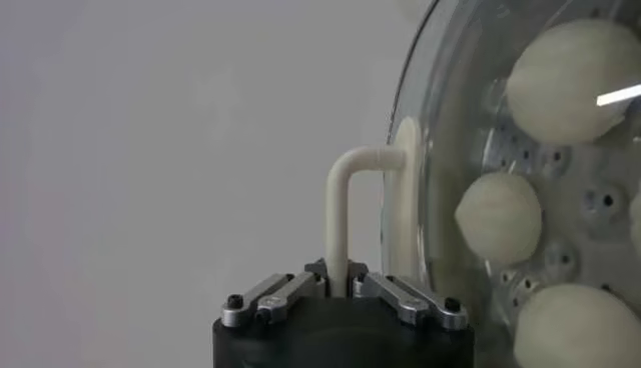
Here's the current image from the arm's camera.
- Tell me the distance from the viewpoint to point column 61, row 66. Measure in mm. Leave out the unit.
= 535
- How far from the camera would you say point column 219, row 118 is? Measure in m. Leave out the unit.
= 0.548
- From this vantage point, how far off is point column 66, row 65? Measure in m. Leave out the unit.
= 0.535
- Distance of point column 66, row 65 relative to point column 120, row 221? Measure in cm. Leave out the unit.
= 27.3
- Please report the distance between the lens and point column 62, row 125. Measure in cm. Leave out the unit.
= 52.9
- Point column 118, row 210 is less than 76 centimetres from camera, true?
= yes
